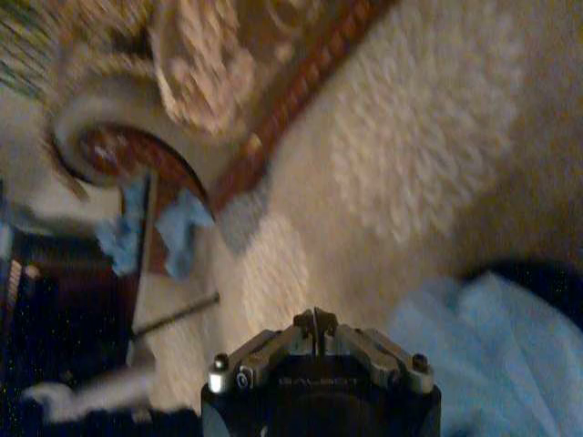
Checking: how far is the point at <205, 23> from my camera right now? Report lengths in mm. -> 539 millimetres
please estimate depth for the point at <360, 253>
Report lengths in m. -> 0.748 metres
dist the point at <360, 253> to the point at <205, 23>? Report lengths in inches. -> 20.1 inches
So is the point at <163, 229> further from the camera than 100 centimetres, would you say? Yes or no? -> yes
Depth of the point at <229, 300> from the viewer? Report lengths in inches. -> 44.8 inches
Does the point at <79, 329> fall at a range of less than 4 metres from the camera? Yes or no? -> yes
